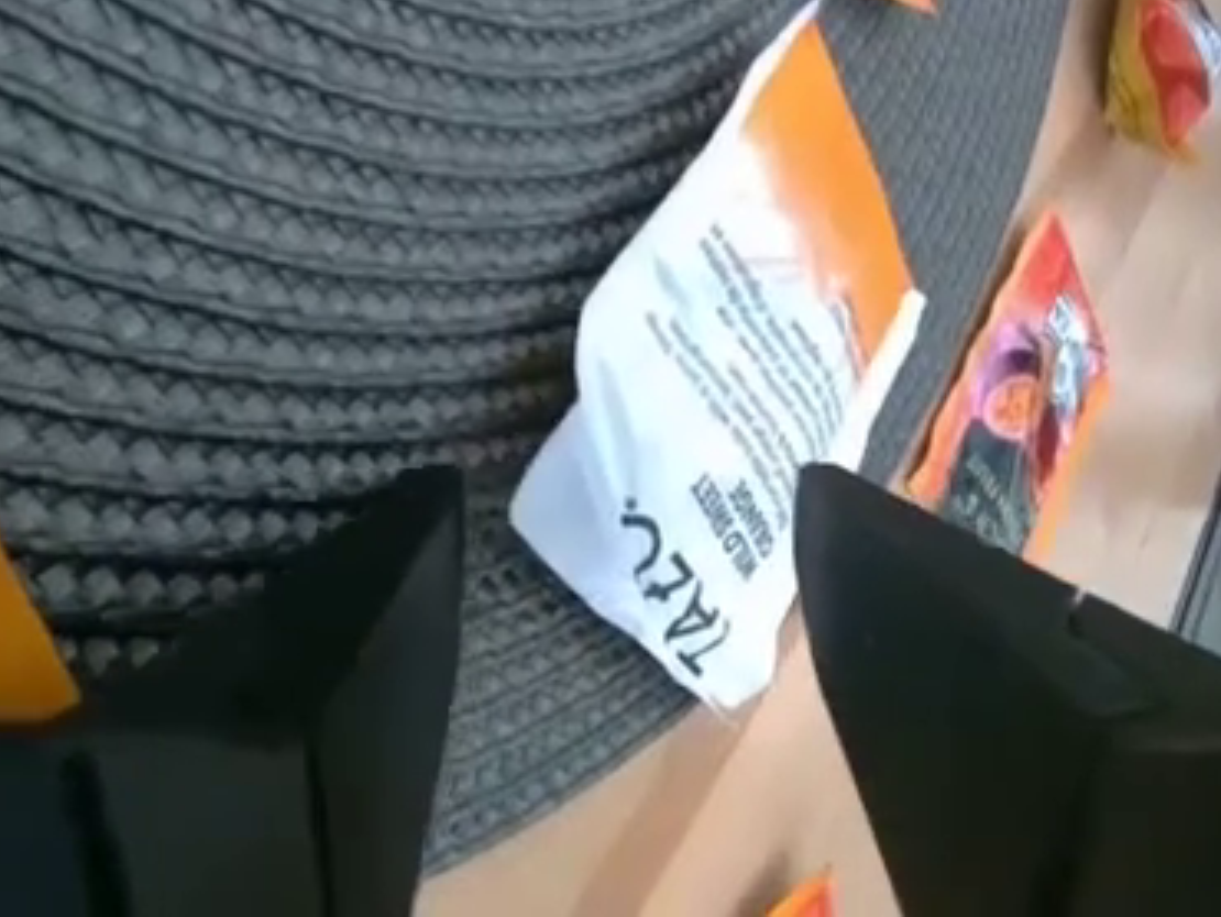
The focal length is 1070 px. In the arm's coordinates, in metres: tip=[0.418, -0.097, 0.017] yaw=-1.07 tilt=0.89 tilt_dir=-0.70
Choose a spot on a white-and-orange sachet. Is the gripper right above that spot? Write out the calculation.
White-and-orange sachet: pixel (744, 404)
Spot straight below the gripper: (582, 509)
Error right in the picture ≈ 0.025 m
Error up in the picture ≈ 0.009 m
Picture right, in the arm's axes = (cos(yaw), sin(yaw)) = (cos(-1.07), sin(-1.07)) = (0.480, -0.877)
Picture up, in the arm's axes = (-sin(yaw), cos(yaw)) = (0.877, 0.480)
Move = error right · picture right + error up · picture up = 0.025 · (0.480, -0.877) + 0.009 · (0.877, 0.480) = (0.020, -0.018) m
New position = tip + move = (0.418, -0.097) + (0.020, -0.018) = (0.438, -0.115) m
Distance to move = √(0.020² + (-0.018)²) = 0.027 m
Lined up (within 0.02 m)? 0.027 ≥ 0.02, so no
